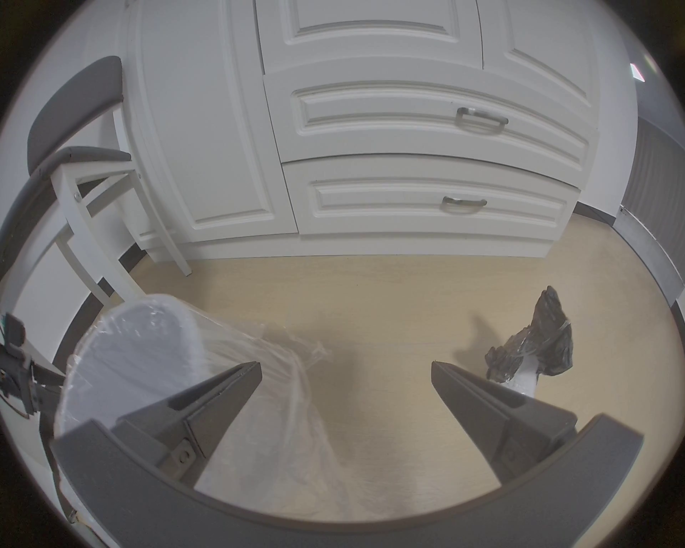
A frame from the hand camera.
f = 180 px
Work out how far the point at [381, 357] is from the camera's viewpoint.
30.5 cm.

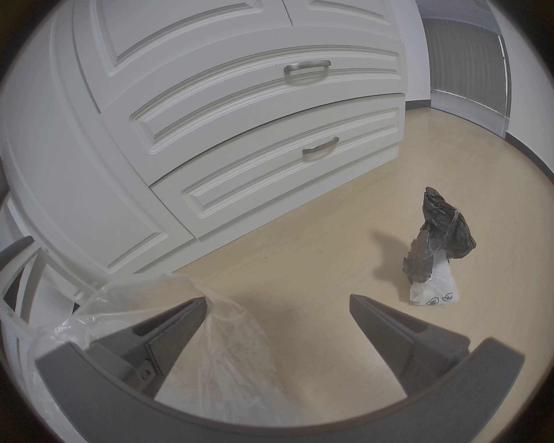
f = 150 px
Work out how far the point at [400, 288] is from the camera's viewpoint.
23.4 cm.

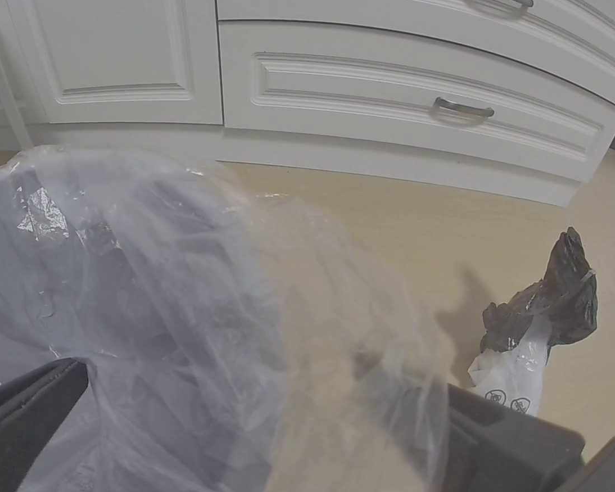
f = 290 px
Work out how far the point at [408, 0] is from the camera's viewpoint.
32.2 cm.

